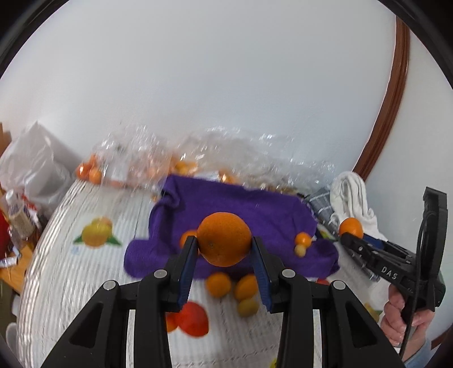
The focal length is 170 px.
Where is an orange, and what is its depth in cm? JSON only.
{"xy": [224, 237], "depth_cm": 11.0}
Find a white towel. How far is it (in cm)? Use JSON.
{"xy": [348, 192], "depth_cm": 41.0}
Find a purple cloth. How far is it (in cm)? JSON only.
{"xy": [276, 217], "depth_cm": 38.0}
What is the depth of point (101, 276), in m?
0.172
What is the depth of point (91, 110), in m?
0.312
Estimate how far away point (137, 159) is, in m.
0.314
